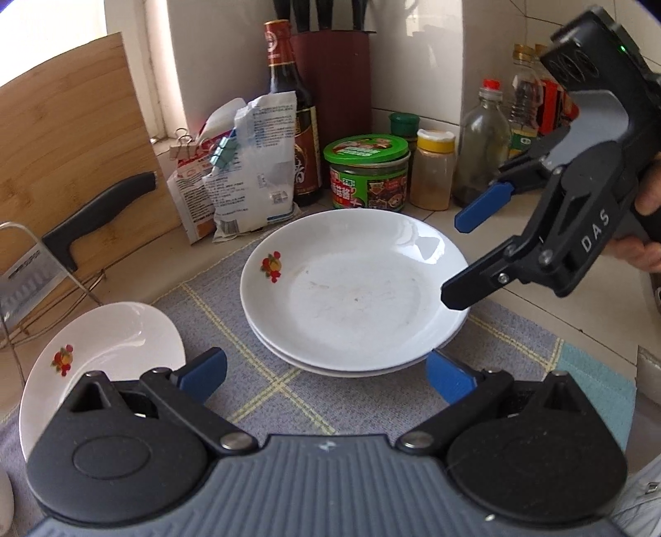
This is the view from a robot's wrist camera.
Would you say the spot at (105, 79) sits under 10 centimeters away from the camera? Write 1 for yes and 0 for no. 0
